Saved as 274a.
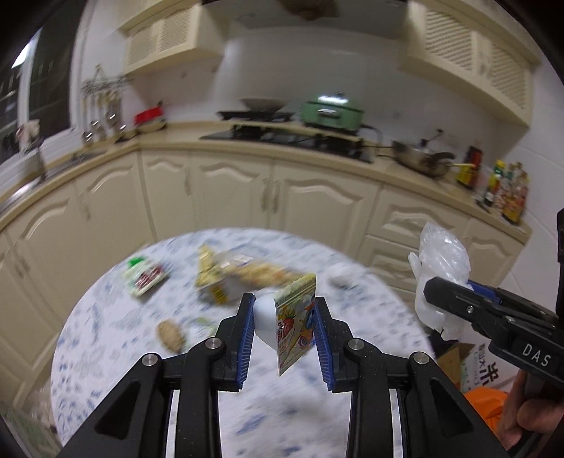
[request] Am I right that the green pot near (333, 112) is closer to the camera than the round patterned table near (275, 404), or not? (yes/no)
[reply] No.
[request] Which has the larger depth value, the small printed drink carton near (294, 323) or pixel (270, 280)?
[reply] Pixel (270, 280).
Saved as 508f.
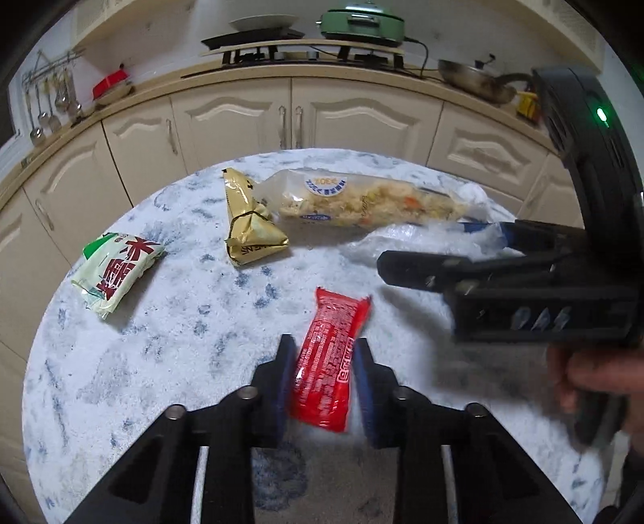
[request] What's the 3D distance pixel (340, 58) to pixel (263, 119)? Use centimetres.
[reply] 32.4 centimetres.
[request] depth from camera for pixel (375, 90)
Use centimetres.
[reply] 49.8 centimetres.
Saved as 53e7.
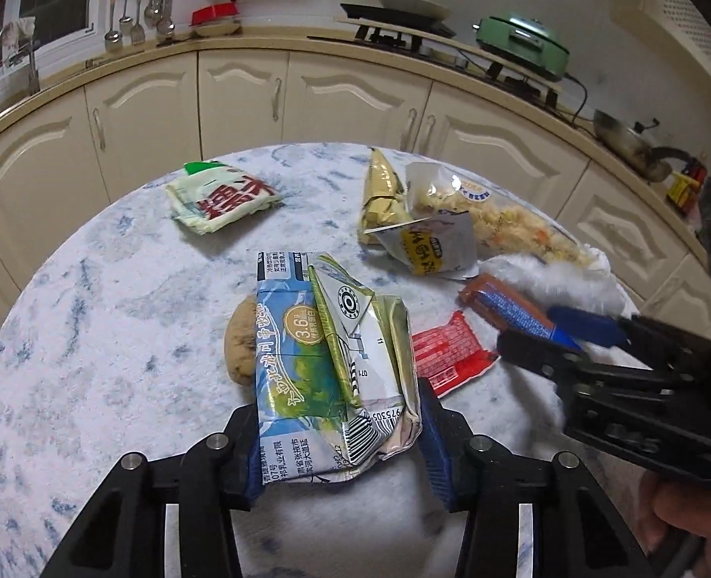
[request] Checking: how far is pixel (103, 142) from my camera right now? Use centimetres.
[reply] 63.1 centimetres.
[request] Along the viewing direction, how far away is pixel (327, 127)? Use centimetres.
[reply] 75.1 centimetres.
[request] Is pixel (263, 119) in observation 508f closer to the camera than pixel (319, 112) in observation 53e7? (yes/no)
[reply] Yes.
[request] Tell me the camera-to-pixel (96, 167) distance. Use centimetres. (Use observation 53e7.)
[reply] 65.4 centimetres.
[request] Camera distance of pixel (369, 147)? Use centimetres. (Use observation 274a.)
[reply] 105.6 centimetres.
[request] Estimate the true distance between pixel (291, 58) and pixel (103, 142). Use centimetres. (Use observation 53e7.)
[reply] 60.6 centimetres.
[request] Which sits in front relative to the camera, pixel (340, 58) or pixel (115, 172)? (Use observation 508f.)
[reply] Pixel (340, 58).
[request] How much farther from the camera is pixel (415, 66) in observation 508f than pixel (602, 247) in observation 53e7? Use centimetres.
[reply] 15.8 centimetres.
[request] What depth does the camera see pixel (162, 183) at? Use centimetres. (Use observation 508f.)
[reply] 80.8 centimetres.
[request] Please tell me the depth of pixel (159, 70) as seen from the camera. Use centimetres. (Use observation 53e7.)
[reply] 65.9 centimetres.
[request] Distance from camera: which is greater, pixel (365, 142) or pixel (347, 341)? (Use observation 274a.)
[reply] Pixel (365, 142).
